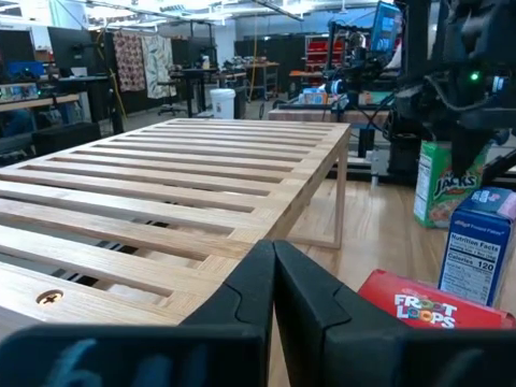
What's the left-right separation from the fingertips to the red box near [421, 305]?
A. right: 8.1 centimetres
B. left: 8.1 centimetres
A. right: 8.1 centimetres
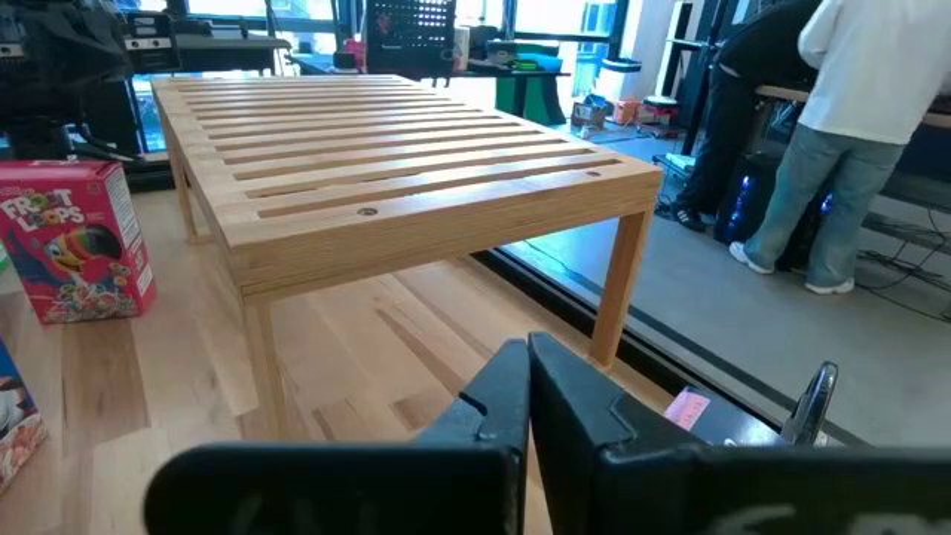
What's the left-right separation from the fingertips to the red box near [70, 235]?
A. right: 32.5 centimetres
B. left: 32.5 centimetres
B. left: 32.5 centimetres
